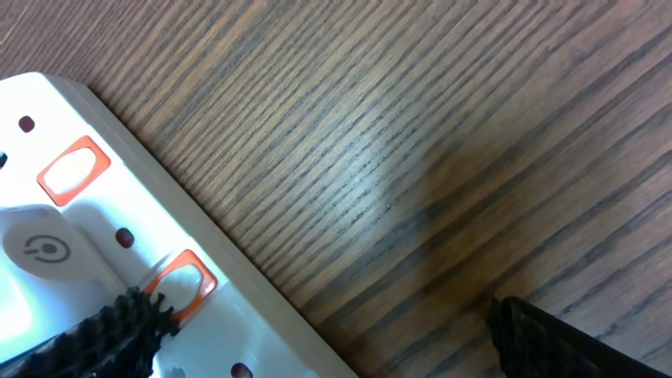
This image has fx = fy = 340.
Laterally, the power symbol seen at 43,249 lies away from the gripper tips by 0.073m to the left.
Judging by the wrist camera, the tool tip reaches alignment with the power symbol seen at 43,249 by moving up.
